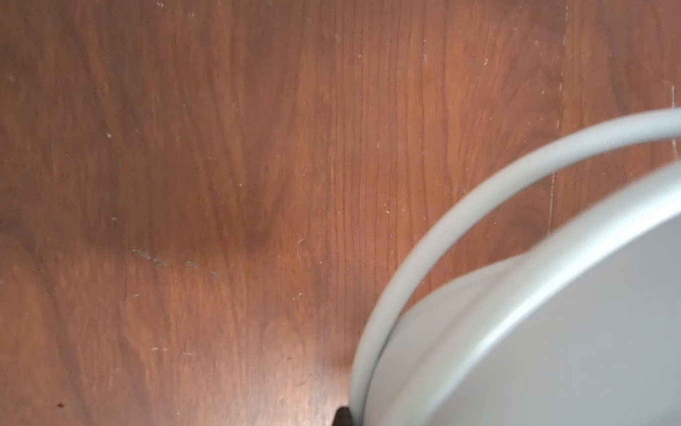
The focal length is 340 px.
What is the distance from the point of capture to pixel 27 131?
12.9 centimetres

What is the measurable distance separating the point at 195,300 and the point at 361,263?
7.3 centimetres

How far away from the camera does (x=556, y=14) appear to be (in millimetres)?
184

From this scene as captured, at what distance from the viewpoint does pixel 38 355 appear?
0.13 meters

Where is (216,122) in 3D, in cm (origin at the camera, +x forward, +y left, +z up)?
(14.4, 5.0, 3.4)

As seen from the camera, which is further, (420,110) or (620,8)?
(620,8)

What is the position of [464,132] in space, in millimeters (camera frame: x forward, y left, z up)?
(173, -65, 38)

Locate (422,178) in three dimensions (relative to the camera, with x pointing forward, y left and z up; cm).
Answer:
(16.8, -4.1, 1.6)

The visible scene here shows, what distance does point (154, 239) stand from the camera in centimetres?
14.0

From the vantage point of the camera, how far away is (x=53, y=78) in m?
0.13

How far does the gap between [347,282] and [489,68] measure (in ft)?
0.42

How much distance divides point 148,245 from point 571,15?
0.24 meters

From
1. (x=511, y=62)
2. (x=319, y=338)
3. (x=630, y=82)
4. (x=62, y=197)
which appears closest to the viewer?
(x=62, y=197)

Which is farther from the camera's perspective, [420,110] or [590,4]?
[590,4]

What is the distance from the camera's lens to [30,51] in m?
0.13

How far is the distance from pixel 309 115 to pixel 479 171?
9.3cm

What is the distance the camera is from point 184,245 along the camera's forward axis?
14.3 cm

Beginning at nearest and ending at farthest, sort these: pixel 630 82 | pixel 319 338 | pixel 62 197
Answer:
pixel 62 197
pixel 319 338
pixel 630 82

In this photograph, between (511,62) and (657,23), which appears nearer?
(511,62)

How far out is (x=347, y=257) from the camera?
15.9 centimetres

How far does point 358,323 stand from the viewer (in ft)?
0.53

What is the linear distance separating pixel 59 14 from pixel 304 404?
0.17 meters

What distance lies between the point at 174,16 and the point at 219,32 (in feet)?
0.05
